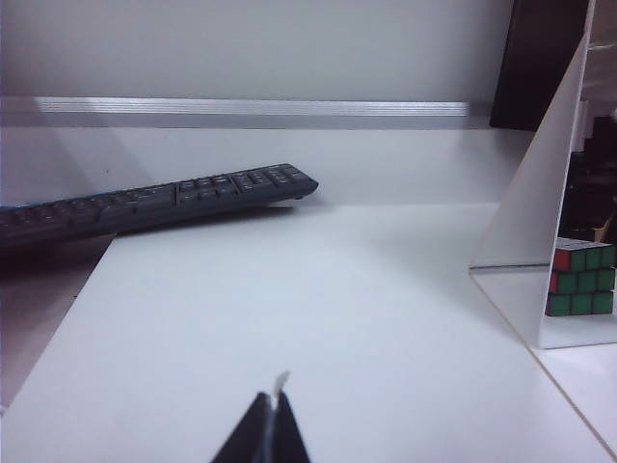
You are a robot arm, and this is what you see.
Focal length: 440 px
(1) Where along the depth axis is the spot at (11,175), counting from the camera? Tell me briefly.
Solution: 554 millimetres or so.
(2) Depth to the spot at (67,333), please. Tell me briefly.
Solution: The depth is 304 millimetres.
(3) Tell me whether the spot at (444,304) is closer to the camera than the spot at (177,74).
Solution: yes
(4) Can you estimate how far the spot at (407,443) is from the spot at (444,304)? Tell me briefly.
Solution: Best guess: 142 millimetres.
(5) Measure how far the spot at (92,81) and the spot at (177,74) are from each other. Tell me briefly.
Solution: About 104 millimetres.
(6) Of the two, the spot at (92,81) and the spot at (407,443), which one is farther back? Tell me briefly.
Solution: Looks like the spot at (92,81).
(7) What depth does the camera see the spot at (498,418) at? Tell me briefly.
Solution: Close to 251 millimetres.
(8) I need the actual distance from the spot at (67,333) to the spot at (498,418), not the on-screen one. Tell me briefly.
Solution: Roughly 283 millimetres in a straight line.
